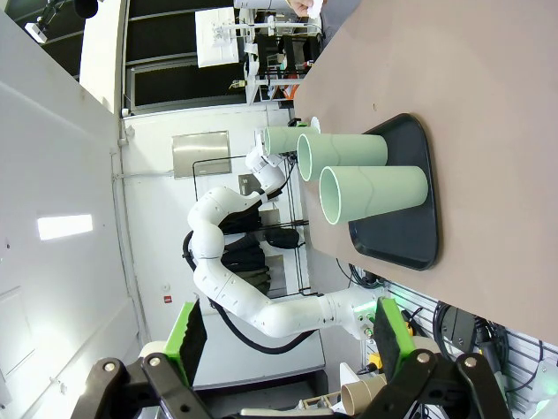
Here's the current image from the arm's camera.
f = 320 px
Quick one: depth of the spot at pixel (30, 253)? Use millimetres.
1650 millimetres
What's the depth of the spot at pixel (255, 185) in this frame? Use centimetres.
431.0 centimetres
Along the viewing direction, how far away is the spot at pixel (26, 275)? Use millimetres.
1553 millimetres
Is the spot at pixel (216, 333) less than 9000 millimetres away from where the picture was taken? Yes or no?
Yes
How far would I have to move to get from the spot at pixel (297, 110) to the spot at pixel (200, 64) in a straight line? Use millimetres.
2228 millimetres
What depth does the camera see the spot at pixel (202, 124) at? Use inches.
163.7 inches
